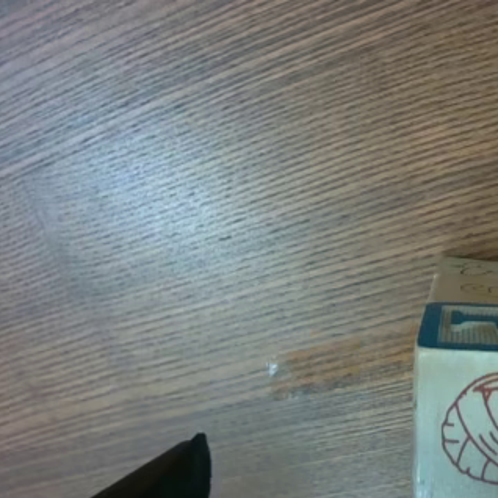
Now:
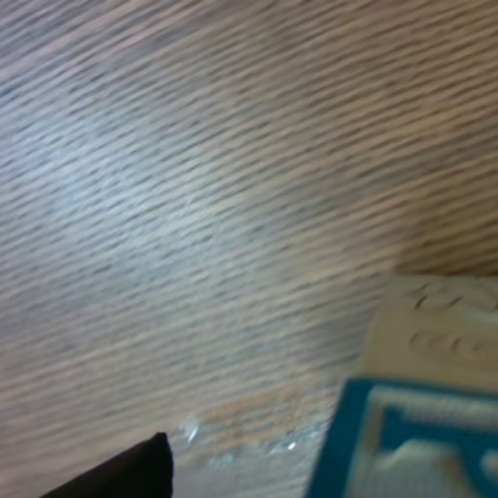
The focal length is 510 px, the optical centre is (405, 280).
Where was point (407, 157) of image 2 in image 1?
[459, 172]
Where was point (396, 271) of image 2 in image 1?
[445, 254]
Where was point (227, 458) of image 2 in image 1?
[298, 393]
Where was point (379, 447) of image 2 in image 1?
[451, 323]
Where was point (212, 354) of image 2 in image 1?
[298, 309]
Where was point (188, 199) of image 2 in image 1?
[296, 191]
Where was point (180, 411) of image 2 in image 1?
[267, 352]
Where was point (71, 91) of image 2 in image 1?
[223, 109]
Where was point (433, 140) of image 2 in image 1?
[478, 161]
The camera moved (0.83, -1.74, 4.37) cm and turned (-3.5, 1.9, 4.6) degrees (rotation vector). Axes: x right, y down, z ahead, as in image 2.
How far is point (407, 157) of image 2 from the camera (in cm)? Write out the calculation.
In image 1: (459, 172)
Lens distortion: small
Corrected for the turn = (459, 172) rotated by (3.5, -1.9, -4.6) degrees = (432, 136)
Shift in x = 432 - 407 = 25 px
Pixels from centre = 432 - 405 = 27 px
Depth = (focal length * move right - pixels from centre * move ahead) / shift = (510 * 0.83 - 27 * 4.37) / 25 = (423.3 - 117.99) / 25 = 305.31 / 25 = 12.2 cm
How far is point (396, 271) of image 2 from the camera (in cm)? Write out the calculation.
In image 1: (445, 254)
Lens distortion: small
Corrected for the turn = (445, 254) rotated by (3.5, -1.9, -4.6) degrees = (425, 220)
Shift in y = 220 - 271 = -51 px
Pixels from centre = 220 - 280 = -60 px
Depth = (focal length * move down - pixels from centre * move ahead) / shift = (510 * (-1.74) - (-60) * 4.37) / (-51) = (-887.4 - (-262.2)) / (-51) = -625.2 / (-51) = 12.3 cm
